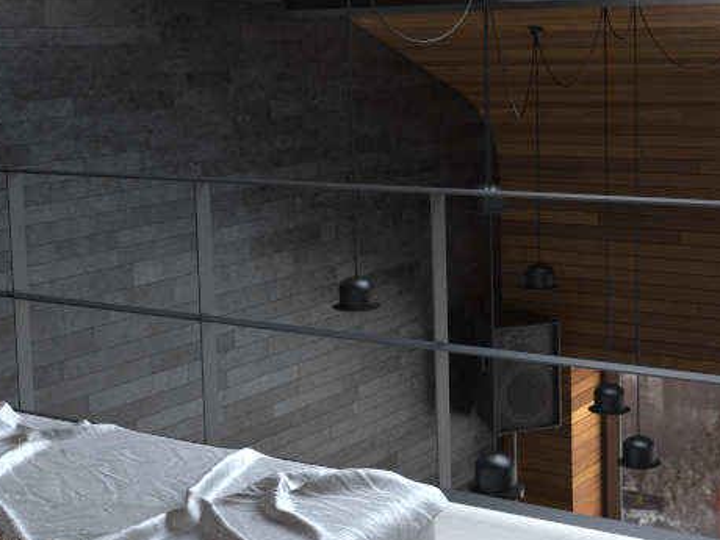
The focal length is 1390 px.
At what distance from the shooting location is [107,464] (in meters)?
2.50

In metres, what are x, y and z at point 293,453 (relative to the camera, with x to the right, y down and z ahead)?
(-0.36, 0.98, 7.55)

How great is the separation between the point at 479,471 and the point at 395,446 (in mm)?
3229

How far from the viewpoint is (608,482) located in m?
9.64

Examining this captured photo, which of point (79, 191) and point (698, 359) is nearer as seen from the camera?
point (79, 191)

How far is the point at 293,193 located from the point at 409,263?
49.1 inches

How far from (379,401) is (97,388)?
2.32 m

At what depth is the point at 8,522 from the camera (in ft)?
7.10

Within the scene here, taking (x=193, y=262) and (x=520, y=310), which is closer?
(x=193, y=262)

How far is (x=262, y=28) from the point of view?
705cm

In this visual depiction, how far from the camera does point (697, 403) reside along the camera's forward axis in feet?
30.1

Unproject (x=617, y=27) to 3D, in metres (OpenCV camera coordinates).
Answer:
(1.32, -1.24, 7.02)

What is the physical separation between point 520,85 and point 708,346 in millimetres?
1993

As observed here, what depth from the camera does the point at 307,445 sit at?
25.1ft

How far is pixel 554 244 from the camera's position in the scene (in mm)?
9073

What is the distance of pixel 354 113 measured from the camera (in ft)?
25.5

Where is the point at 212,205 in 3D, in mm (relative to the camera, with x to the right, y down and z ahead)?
(-728, -318, 6837)

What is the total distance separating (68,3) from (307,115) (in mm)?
1795

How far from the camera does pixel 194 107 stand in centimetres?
668

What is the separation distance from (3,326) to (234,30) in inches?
77.5

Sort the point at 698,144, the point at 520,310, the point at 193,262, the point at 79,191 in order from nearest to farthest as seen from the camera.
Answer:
the point at 79,191 < the point at 193,262 < the point at 698,144 < the point at 520,310

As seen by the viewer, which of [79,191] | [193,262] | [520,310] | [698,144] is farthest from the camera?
[520,310]
